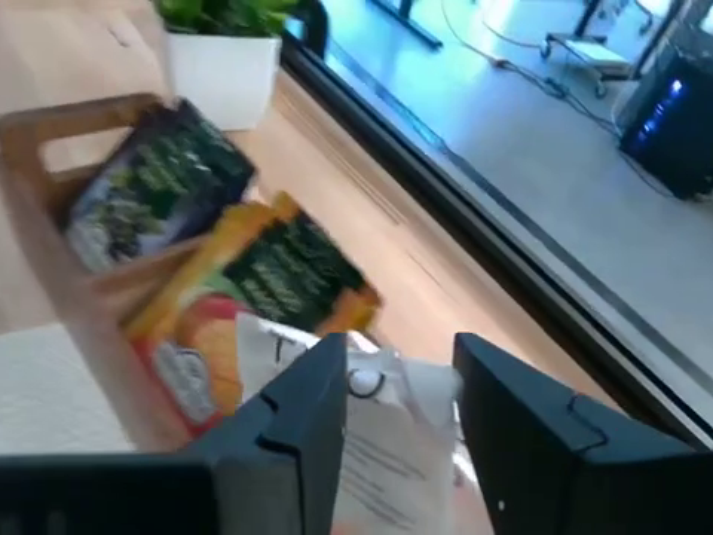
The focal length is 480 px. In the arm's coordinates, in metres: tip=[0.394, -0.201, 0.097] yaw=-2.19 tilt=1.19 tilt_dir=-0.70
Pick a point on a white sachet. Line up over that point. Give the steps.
White sachet: pixel (389, 431)
Spot straight below the gripper: (332, 523)
Gap right in the picture ≈ -0.004 m
Gap up in the picture ≈ -0.018 m (measured parallel to the ground, though from here the point appears above the landing spot)
Picture right, in the arm's axes = (cos(yaw), sin(yaw)) = (cos(-2.19), sin(-2.19)) = (-0.580, -0.814)
Picture up, in the arm's axes = (-sin(yaw), cos(yaw)) = (0.814, -0.580)
Move = gap right × picture right + gap up × picture up = -0.004 × (-0.580, -0.814) + (-0.018) × (0.814, -0.580) = (-0.012, 0.014) m
Goal = tip + move = (0.394, -0.201) + (-0.012, 0.014) = (0.382, -0.187) m
Length of the move = √((-0.012)² + 0.014²) = 0.018 m
Already lined up (within 0.02 m)? 0.018 < 0.02, so yes
